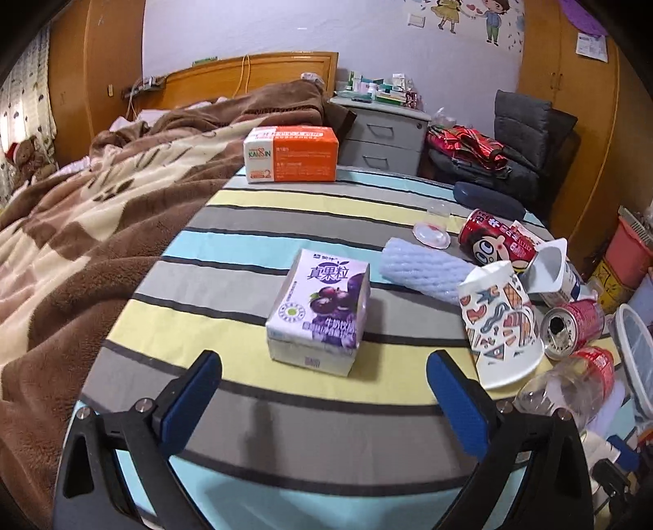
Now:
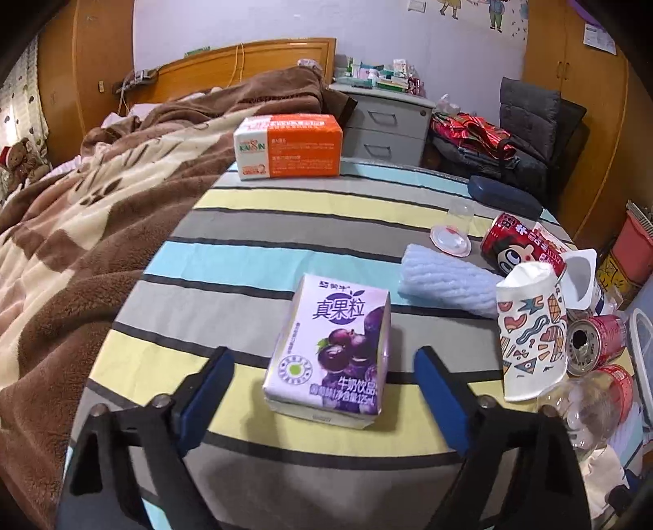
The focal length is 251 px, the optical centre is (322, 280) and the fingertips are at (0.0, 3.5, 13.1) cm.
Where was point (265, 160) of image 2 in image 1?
[270, 166]
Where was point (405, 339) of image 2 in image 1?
[386, 310]
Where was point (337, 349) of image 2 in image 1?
[325, 300]
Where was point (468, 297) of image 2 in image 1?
[438, 286]
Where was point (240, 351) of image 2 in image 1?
[246, 313]
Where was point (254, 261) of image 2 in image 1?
[260, 246]
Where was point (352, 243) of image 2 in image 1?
[343, 235]
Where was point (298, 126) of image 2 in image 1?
[299, 136]
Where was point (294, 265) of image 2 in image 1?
[294, 251]
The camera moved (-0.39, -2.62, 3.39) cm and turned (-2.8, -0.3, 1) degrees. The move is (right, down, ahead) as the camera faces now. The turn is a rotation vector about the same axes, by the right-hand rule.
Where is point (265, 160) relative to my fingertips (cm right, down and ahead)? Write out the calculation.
Same point in image 1: (270, 166)
Lens distortion: too large to triangulate
Estimated depth ~ 26.7 cm
Right of the camera ~ -6.7 cm
Down from the camera ~ -14.2 cm
From the fingertips = (right, down, depth) - fingertips = (-6.7, -14.2, 26.7) - (0.0, 3.5, 13.1) = (-6.7, -17.7, 13.6) cm
Between the fingers? no
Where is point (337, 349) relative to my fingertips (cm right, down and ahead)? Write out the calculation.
Same point in image 1: (325, 300)
Lens distortion: small
Corrected for the turn = (325, 300) rotated by (2.8, 0.3, -1) degrees = (327, 288)
Disparity in y = 288 - 349 = -61 px
Pixels from centre = 288 - 280 = 8 px
Depth = (focal length * move down - pixels from centre * move ahead) / disparity = (251 * (-2.62) - 8 * 3.39) / (-61) = (-657.62 - 27.12) / (-61) = -684.74 / (-61) = 11.2 cm
Right of the camera = (x - centre x) * depth / focal length = (337 - 322) * 11.2 / 251 = 0.7 cm
Down from the camera = (y - centre y) * depth / focal length = (349 - 280) * 11.2 / 251 = 3.1 cm
From the fingertips = (right, down, depth) - fingertips = (0.7, 3.1, 11.2) - (0.0, 3.5, 13.1) = (0.7, -0.4, -1.9) cm
Between the fingers? yes
